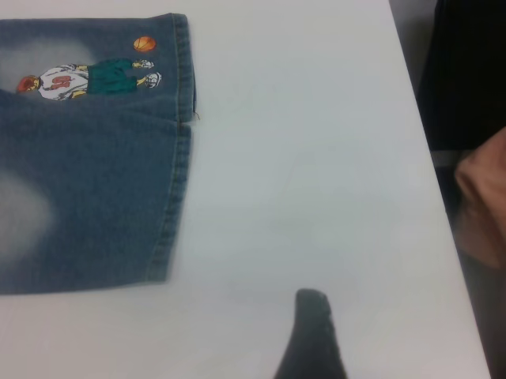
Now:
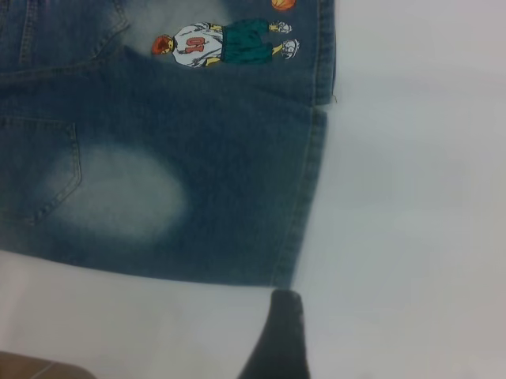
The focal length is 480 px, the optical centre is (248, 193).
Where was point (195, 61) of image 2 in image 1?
[61, 95]
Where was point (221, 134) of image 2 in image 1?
[89, 152]
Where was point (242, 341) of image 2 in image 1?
[118, 340]
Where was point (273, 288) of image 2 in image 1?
[149, 282]
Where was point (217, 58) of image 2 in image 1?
[83, 91]
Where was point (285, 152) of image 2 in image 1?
[153, 162]
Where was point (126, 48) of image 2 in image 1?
out of view
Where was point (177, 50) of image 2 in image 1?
[43, 88]
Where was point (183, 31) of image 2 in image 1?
[48, 72]
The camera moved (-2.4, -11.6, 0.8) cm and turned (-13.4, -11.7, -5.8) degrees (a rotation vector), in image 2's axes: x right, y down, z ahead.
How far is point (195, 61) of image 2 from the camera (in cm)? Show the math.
Match in image 1: (61, 95)
Lens distortion: small
Without the rotation = (61, 95) rotated by (13.4, 11.7, 5.8) degrees = (173, -36)
Shift in y = -36 - 61 = -97 px
Pixels from centre = -36 - 193 = -229 px
Depth = (focal length * move down - pixels from centre * move ahead) / shift = (480 * (-11.6) - (-229) * 0.8) / (-97) = (-5568 - (-183.2)) / (-97) = -5384.8 / (-97) = 55.5 cm
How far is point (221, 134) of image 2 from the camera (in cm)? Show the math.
Match in image 1: (89, 152)
Lens distortion: small
Without the rotation = (89, 152) rotated by (13.4, 11.7, 5.8) degrees = (198, 27)
Shift in y = 27 - 134 = -107 px
Pixels from centre = 27 - 193 = -166 px
Depth = (focal length * move down - pixels from centre * move ahead) / shift = (480 * (-11.6) - (-166) * 0.8) / (-107) = (-5568 - (-132.8)) / (-107) = -5435.2 / (-107) = 50.8 cm
